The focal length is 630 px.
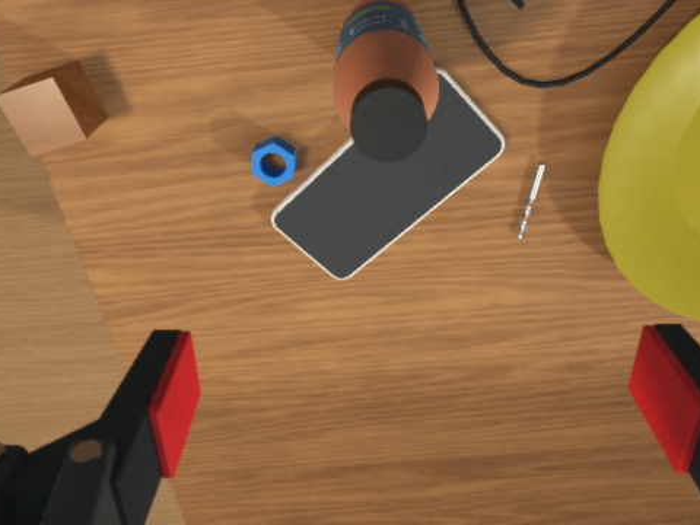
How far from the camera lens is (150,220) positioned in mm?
433

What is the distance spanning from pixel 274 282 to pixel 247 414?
0.451ft

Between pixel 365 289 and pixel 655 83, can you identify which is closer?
pixel 655 83

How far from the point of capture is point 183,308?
1.549 feet

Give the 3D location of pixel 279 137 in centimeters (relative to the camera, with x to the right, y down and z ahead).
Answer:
(-4.5, -7.8, 39.9)

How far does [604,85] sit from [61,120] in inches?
12.47

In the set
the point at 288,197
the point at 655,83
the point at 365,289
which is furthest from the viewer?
the point at 365,289

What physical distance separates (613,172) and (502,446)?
0.877 feet

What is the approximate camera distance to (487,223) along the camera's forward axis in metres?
0.43

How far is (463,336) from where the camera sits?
1.579 ft

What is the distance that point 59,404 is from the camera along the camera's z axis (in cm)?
141.4

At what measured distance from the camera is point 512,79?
37.8cm

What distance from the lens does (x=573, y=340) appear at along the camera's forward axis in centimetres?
48.1

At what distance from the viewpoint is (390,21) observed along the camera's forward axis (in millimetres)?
297

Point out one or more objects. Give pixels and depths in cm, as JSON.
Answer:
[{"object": "phone", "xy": [384, 196], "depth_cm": 41.1}, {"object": "bottle", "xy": [384, 79], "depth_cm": 24.7}, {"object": "block", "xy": [53, 108], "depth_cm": 35.5}, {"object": "nut", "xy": [267, 171], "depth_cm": 40.5}]

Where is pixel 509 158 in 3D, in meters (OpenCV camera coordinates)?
(0.102, -0.067, 0.404)

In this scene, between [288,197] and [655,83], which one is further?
[288,197]

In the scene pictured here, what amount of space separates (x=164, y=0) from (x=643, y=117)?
0.936ft
